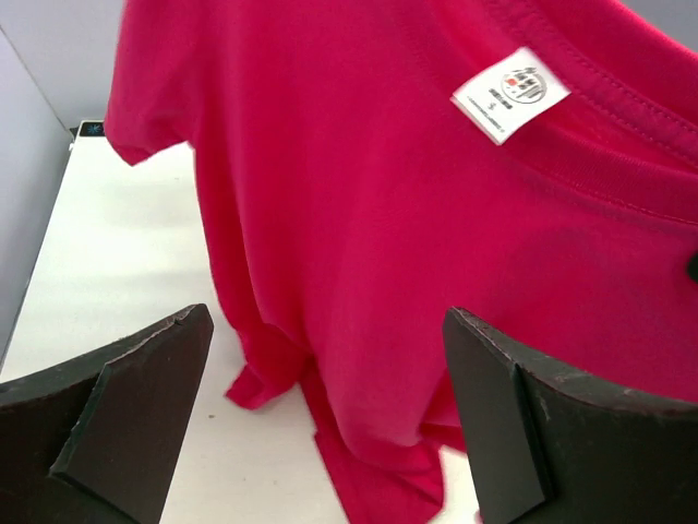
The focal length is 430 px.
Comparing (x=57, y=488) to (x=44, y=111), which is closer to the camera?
(x=57, y=488)

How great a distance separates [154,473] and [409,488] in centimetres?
42.5

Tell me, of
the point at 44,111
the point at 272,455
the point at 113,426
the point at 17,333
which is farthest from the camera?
the point at 44,111

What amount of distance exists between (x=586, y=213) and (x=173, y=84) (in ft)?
0.769

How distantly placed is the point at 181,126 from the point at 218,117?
0.034 metres

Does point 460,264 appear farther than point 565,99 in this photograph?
Yes

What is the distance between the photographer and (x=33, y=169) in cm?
63.4

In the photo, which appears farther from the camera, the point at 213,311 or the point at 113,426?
the point at 213,311

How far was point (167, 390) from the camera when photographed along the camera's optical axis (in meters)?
0.116

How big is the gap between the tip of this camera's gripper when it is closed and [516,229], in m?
0.092

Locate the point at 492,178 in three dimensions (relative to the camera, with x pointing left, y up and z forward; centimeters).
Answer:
(-6.5, 3.8, 18.4)

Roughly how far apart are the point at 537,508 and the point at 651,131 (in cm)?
13.4

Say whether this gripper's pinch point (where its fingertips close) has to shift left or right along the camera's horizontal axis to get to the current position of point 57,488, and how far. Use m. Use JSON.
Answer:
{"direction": "left", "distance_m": 0.043}

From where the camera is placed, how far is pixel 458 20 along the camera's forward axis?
162mm

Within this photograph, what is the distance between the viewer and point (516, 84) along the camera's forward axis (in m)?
0.154

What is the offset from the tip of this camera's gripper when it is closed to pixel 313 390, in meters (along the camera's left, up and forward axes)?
(0.027, -0.131, 0.360)

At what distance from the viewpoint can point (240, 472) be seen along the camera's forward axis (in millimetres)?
474

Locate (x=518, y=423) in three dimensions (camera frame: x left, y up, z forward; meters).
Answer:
(-0.036, -0.032, 0.087)

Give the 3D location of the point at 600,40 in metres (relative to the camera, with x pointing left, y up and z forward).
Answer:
(-0.090, 0.078, 0.147)

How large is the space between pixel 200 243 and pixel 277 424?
0.907 feet

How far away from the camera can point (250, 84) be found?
9.14 inches

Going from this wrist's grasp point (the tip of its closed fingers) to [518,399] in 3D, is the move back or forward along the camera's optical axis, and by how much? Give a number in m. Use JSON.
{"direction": "back", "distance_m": 0.063}

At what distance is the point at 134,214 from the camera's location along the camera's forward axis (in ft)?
2.071

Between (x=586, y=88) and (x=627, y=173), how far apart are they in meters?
0.034

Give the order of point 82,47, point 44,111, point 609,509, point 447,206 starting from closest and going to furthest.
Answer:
1. point 609,509
2. point 447,206
3. point 82,47
4. point 44,111

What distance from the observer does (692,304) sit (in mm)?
160

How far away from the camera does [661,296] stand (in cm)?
16.4
